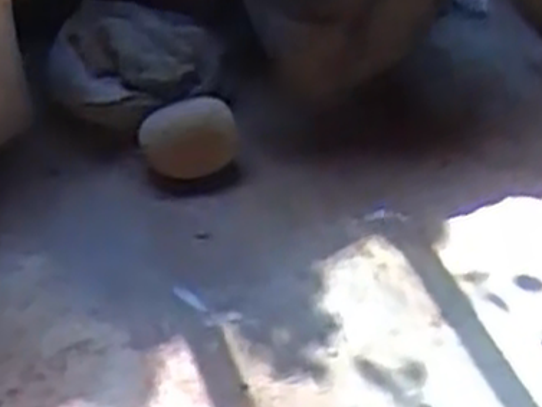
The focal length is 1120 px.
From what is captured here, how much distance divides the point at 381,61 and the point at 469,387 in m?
0.440

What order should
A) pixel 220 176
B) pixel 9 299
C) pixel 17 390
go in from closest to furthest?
pixel 17 390
pixel 9 299
pixel 220 176

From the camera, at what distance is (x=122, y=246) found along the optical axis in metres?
1.172

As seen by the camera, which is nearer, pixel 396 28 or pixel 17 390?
pixel 17 390

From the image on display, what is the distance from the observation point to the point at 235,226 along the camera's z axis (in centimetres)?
120.6

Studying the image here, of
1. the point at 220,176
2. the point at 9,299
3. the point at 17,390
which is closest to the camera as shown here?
the point at 17,390

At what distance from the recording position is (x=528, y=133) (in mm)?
1283

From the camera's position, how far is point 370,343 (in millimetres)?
1047

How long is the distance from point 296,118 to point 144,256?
0.835 ft

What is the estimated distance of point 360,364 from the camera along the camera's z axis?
3.368ft

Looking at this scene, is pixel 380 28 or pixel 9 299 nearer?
pixel 9 299

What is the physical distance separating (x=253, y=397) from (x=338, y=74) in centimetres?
44.8

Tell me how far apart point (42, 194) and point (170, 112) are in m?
0.168

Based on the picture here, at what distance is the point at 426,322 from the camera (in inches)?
42.43

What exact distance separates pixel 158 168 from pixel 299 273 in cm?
21.9

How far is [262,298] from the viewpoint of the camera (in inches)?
42.86

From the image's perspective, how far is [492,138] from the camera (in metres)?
1.280

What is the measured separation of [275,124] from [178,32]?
15.3 cm

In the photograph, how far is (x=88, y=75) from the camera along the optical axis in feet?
4.062

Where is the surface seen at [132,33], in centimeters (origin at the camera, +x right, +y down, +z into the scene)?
(-15.2, -18.7, 123.2)

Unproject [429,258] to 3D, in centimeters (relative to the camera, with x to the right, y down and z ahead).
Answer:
(15.9, 5.5, 112.6)

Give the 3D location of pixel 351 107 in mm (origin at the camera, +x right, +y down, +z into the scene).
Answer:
(93, -112, 1293)

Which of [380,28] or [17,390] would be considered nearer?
[17,390]
